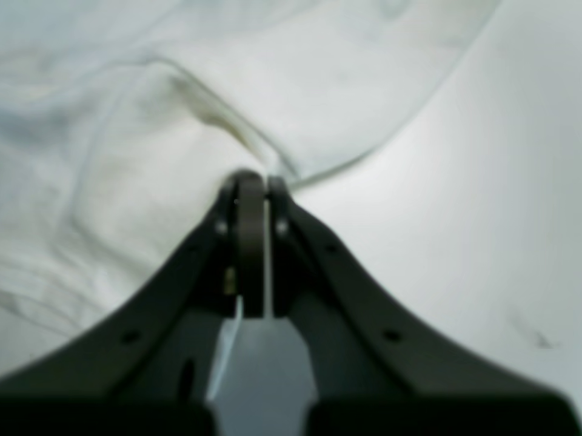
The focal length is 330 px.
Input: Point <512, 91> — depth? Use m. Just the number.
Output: 0.133
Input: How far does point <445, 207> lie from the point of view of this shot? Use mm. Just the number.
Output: 137
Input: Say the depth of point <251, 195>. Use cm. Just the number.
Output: 10.1
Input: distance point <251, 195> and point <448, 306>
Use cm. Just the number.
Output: 9.4
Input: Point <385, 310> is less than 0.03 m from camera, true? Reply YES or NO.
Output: NO
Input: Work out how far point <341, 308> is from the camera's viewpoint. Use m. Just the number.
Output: 0.066
